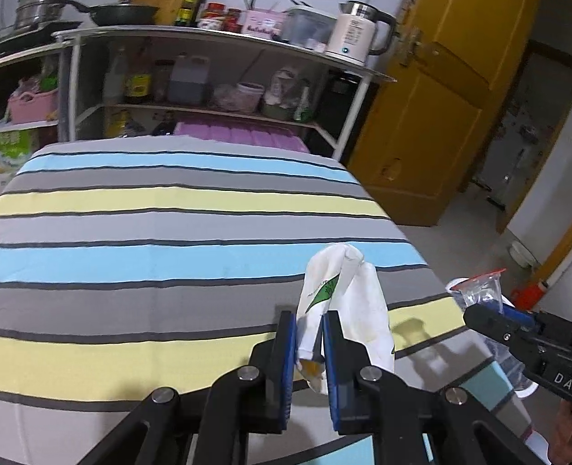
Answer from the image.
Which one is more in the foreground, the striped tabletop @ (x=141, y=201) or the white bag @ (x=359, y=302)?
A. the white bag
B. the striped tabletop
A

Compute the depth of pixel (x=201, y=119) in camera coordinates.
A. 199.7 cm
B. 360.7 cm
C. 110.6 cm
C

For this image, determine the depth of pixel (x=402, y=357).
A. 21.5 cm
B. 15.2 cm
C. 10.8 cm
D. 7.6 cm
A

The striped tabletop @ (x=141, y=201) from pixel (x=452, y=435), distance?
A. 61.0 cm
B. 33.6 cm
B

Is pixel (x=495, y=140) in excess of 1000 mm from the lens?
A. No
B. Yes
B

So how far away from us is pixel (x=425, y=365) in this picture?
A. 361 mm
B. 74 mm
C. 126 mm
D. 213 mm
D

